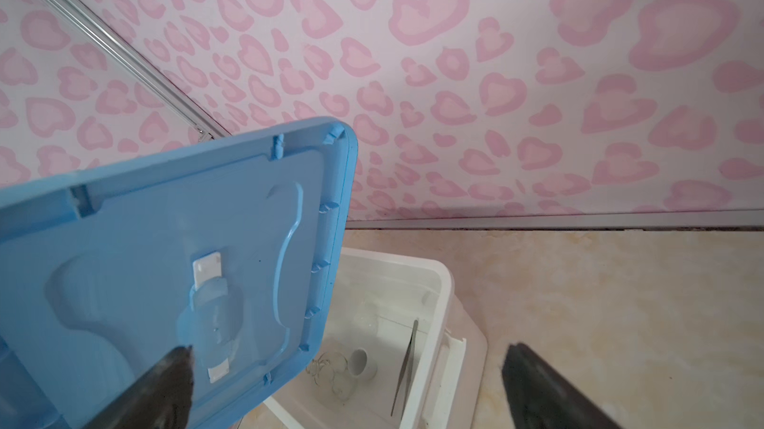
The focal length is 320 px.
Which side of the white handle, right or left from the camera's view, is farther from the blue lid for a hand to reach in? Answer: right
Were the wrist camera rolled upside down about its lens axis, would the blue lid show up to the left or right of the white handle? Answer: right
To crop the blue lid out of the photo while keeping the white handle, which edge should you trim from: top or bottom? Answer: top
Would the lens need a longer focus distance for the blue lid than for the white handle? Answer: no
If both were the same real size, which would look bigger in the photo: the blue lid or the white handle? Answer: the blue lid
